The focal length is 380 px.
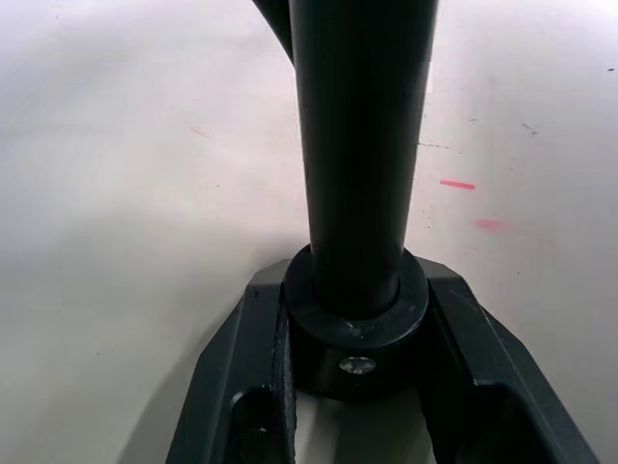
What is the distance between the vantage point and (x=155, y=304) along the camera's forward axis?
103 mm

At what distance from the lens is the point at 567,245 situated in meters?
0.117

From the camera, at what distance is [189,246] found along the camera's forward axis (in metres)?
0.117

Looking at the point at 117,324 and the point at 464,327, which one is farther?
the point at 117,324

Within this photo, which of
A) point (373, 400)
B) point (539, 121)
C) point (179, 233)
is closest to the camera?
point (373, 400)

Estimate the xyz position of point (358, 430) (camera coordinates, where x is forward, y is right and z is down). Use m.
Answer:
(0.082, 0.011, 0.043)

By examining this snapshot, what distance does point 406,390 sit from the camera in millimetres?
85

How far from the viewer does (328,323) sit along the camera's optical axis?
68 millimetres

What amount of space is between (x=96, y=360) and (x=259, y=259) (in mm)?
49

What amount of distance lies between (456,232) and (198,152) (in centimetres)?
9.7

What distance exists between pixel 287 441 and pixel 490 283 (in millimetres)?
76

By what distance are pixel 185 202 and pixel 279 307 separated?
0.243 ft

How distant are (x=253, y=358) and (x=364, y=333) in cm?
2.0

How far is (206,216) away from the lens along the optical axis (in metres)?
0.124

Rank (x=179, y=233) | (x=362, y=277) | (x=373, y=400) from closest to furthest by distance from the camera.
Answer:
(x=362, y=277) → (x=373, y=400) → (x=179, y=233)

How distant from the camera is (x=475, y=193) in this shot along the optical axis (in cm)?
13.3

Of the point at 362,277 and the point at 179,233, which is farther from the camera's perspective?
the point at 179,233

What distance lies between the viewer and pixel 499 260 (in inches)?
4.50

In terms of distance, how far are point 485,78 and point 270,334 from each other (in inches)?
6.86

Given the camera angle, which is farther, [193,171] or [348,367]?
[193,171]

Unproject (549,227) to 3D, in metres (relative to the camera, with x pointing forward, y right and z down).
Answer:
(0.121, 0.078, -0.001)

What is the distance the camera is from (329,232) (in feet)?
0.195

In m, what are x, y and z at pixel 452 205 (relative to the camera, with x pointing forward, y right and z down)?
(0.129, 0.049, -0.009)
